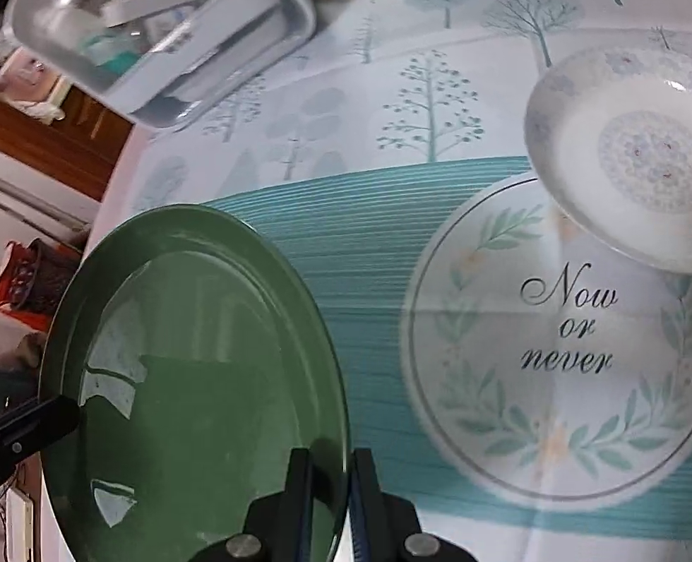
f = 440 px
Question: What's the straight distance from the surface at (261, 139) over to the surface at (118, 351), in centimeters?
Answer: 29.5 cm

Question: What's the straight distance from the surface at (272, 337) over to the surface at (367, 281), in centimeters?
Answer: 16.5 cm

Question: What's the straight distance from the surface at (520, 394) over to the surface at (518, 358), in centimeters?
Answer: 2.0 cm

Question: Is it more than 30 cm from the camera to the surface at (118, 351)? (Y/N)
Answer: N

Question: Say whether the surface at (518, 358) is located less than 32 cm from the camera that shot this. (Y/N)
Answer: Y

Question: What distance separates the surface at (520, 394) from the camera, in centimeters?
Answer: 21.9 cm

